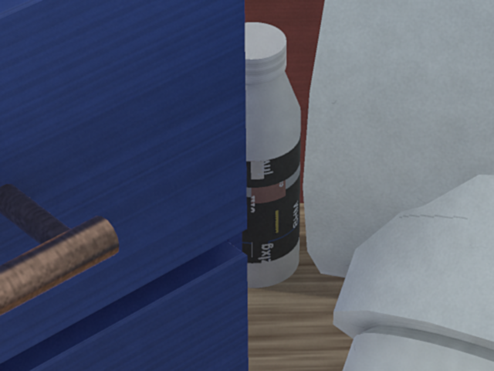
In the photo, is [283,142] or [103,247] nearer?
[103,247]

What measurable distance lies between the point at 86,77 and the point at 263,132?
38.0cm

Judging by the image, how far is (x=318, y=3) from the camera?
1305 millimetres

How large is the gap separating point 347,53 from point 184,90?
11.4cm

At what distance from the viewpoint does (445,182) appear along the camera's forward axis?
45.0 cm

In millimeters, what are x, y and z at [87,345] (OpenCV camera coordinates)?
(-45, 46, 579)

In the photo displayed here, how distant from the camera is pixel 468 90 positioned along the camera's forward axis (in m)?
0.442

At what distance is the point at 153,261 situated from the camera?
58.1cm

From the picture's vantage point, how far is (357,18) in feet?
1.472

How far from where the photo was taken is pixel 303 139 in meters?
1.370

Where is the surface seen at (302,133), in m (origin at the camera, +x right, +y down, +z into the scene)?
(0.038, -0.035, 1.367)

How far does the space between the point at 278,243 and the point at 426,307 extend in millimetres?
504

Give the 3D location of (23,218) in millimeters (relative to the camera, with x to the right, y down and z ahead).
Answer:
(-57, 8, 517)

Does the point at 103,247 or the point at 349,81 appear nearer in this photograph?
the point at 349,81

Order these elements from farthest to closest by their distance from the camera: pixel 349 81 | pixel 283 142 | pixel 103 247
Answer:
1. pixel 283 142
2. pixel 103 247
3. pixel 349 81

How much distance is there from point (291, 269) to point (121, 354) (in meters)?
0.376

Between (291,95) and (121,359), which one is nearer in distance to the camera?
(121,359)

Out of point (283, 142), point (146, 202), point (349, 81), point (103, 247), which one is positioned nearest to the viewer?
point (349, 81)

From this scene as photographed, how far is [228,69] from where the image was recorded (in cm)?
56.4

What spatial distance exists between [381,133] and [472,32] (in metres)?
0.030

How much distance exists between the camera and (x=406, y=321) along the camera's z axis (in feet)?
1.469

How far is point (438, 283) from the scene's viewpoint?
1.450 feet

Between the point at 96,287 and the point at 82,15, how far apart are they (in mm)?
89
